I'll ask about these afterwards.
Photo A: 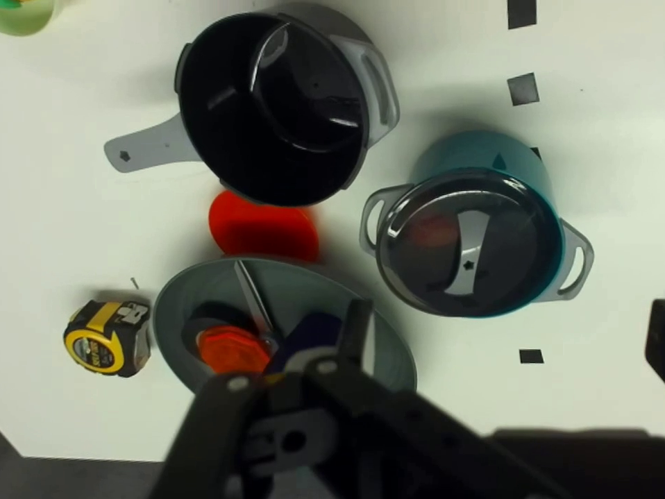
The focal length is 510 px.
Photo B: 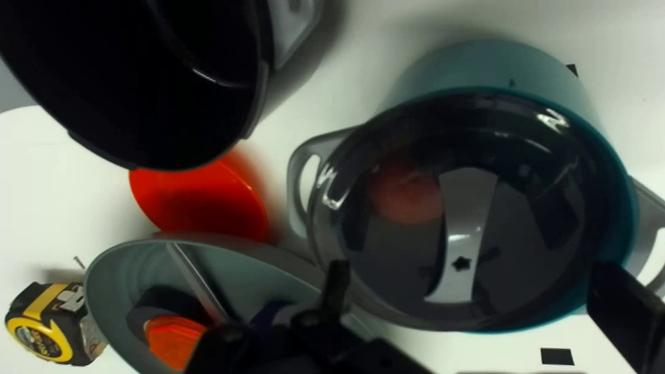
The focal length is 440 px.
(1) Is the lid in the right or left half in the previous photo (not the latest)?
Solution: right
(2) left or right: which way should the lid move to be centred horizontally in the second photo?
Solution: left
